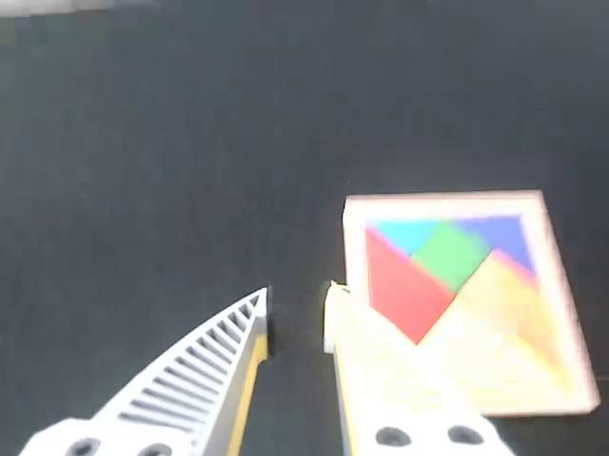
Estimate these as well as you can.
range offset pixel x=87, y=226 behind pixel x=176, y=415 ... 196 mm
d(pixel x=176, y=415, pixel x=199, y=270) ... 184 mm
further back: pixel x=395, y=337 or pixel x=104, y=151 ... pixel x=104, y=151
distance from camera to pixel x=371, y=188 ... 280 mm
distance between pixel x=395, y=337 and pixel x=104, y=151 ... 263 mm
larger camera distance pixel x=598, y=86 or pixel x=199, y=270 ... pixel x=598, y=86
